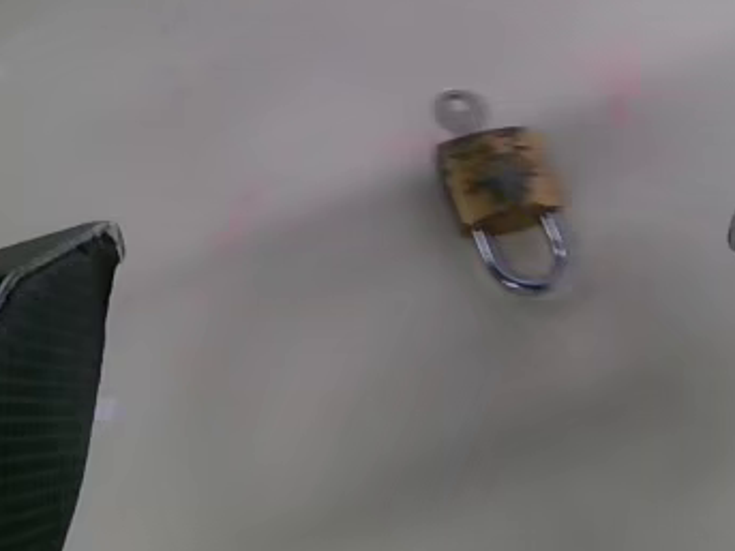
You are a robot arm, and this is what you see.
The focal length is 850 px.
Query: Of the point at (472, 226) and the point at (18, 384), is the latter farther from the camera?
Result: nope
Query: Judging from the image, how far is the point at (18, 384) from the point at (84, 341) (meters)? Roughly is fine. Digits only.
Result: 0.02
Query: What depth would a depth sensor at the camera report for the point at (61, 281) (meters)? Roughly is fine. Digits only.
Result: 0.08
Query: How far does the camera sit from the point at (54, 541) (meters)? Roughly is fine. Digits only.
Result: 0.08
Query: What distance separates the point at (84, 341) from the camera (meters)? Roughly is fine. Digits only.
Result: 0.09
